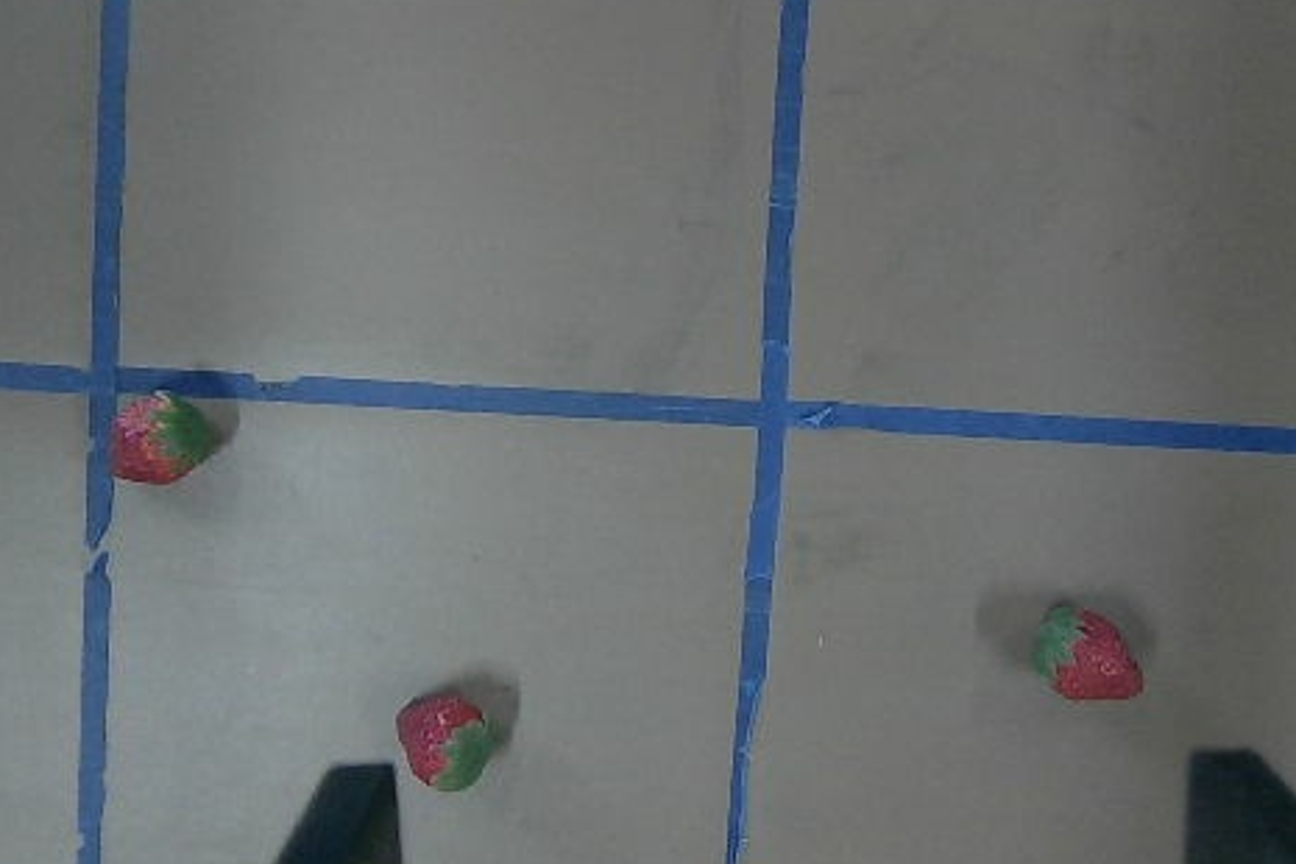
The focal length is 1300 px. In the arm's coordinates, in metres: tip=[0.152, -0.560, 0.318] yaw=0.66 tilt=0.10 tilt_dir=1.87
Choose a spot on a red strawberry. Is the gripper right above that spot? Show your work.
Red strawberry: pixel (1082, 653)
Spot straight below the gripper: (702, 468)
Error right in the image ≈ 0.132 m
Error up in the image ≈ -0.067 m
Image right, in the arm's axes = (cos(yaw), sin(yaw)) = (cos(0.66), sin(0.66)) = (0.790, 0.613)
Image up, in the arm's axes = (-sin(yaw), cos(yaw)) = (-0.613, 0.790)
Move = error right * image right + error up * image up = 0.132 * (0.790, 0.613) + (-0.067) * (-0.613, 0.790) = (0.145, 0.028) m
New position = tip + move = (0.152, -0.560) + (0.145, 0.028) = (0.297, -0.532) m
Distance to move = sqrt(0.145^2 + 0.028^2) = 0.148 m
Lined up (within 0.02 m)? 0.148 >= 0.02, so no
